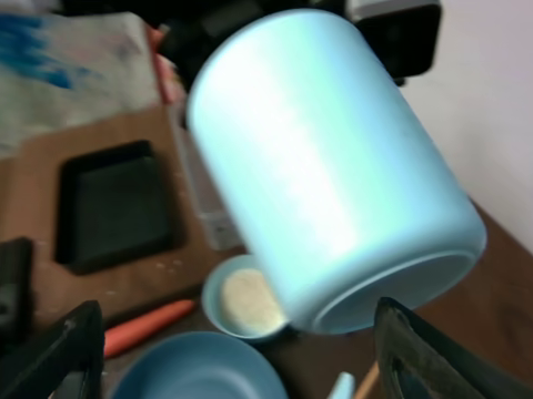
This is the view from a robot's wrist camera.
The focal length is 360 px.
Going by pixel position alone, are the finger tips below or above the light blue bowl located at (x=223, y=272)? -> Below.
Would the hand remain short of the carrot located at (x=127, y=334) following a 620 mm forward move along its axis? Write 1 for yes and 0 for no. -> 0
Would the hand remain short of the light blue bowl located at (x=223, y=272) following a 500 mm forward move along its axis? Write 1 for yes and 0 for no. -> 0
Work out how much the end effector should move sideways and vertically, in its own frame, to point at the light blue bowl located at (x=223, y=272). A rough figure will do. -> Left by 1 in; down by 9 in.
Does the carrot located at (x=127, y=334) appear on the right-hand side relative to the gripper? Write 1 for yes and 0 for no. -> 0
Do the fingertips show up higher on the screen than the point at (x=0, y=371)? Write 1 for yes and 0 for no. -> 1.
